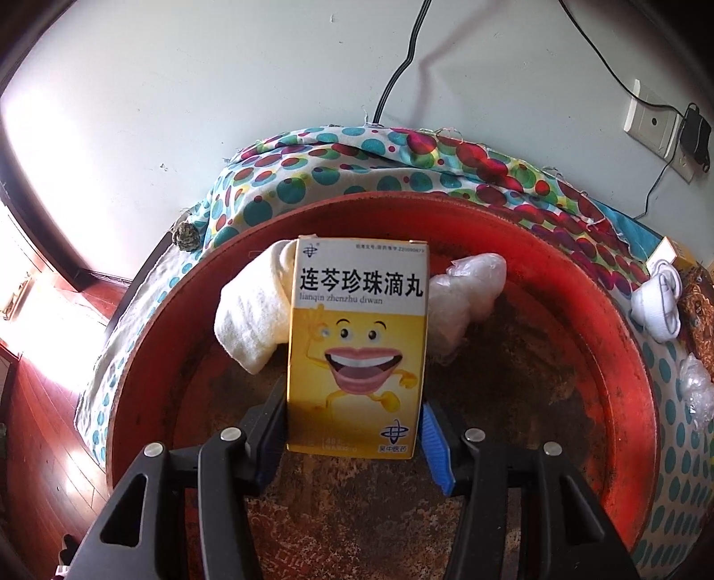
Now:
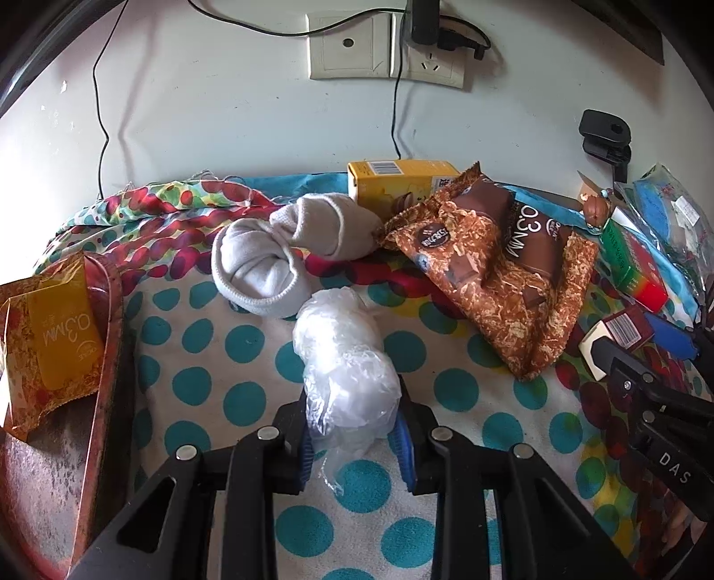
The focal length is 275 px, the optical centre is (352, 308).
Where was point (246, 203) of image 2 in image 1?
[588, 220]
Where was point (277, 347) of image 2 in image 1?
[657, 360]
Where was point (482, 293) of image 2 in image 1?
[708, 348]
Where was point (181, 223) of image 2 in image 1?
[538, 211]
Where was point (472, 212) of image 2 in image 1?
[707, 299]
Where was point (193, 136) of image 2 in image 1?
[523, 118]
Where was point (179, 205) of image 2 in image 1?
[529, 190]
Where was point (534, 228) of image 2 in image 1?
out of view
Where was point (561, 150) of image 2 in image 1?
out of view
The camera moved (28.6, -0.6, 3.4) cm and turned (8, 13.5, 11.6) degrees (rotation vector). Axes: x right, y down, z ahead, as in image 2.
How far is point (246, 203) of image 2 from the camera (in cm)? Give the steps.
In image 1: (588, 220)
Lens distortion: too large to triangulate
Estimated depth: about 23.6 cm
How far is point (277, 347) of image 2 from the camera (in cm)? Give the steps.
In image 1: (657, 360)
Lens distortion: too large to triangulate
Estimated depth: about 14.4 cm
